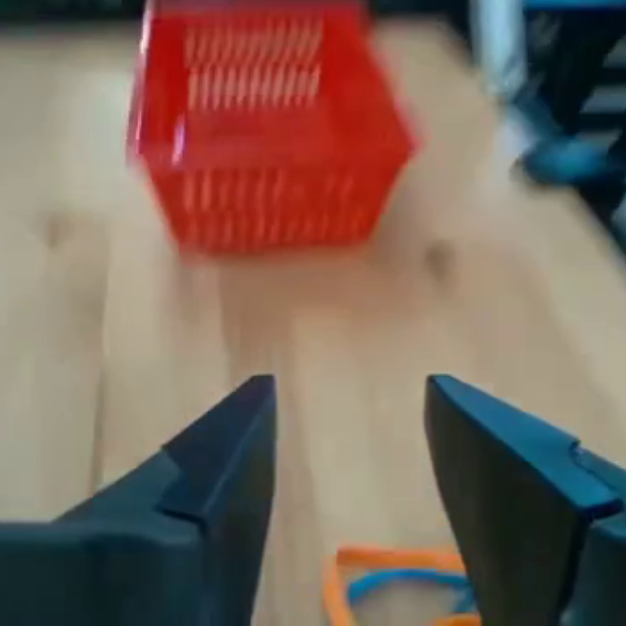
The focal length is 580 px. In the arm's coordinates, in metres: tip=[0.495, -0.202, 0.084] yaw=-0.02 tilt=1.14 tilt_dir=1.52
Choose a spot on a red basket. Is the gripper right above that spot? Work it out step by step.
Red basket: at (267, 135)
Spot straight below the gripper: (316, 577)
Offset right in the image ~ -0.023 m
Offset up in the image ~ 0.231 m
Image right, in the arm's axes = (cos(yaw), sin(yaw)) = (cos(-0.02), sin(-0.02)) = (1.000, -0.020)
Image up, in the arm's axes = (-sin(yaw), cos(yaw)) = (0.020, 1.000)
Move = offset right * image right + offset up * image up = -0.023 * (1.000, -0.020) + 0.231 * (0.020, 1.000) = (-0.018, 0.231) m
New position = tip + move = (0.495, -0.202) + (-0.018, 0.231) = (0.477, 0.029) m
Distance to move = sqrt((-0.018)**2 + 0.231**2) = 0.232 m
Lined up (within 0.02 m)? 0.232 >= 0.02, so no
